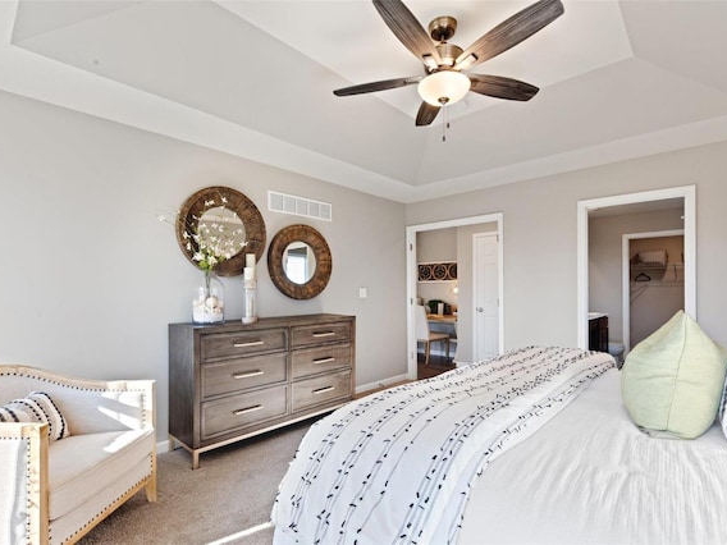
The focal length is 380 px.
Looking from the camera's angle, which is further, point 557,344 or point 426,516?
point 557,344

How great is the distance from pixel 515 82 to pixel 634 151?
2.08 meters

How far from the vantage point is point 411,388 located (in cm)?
187

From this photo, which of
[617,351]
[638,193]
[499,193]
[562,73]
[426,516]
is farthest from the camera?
[617,351]

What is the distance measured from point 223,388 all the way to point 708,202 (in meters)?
4.22

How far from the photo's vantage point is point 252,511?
2140mm

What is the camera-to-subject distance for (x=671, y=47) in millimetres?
2574

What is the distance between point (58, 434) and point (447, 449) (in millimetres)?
2023

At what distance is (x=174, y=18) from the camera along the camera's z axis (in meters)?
2.28

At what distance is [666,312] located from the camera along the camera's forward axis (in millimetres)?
6352

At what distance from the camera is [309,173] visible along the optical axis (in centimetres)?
405

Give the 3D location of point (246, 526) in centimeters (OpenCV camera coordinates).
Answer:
(-62, 133, 200)

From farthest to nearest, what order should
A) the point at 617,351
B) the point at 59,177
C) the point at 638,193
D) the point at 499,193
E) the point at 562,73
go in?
the point at 617,351
the point at 499,193
the point at 638,193
the point at 562,73
the point at 59,177

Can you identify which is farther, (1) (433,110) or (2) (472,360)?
(2) (472,360)

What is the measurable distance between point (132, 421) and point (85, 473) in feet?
1.52

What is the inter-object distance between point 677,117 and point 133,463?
14.9 feet

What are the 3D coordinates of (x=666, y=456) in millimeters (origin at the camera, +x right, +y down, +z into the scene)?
(948, 576, 1239)

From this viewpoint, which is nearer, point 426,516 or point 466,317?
point 426,516

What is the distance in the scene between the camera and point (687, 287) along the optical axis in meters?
3.43

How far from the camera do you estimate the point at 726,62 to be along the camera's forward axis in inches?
101

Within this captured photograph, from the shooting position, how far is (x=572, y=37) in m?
2.63

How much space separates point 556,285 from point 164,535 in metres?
3.95

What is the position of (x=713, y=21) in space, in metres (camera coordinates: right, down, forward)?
(1.98, -1.42, 2.24)
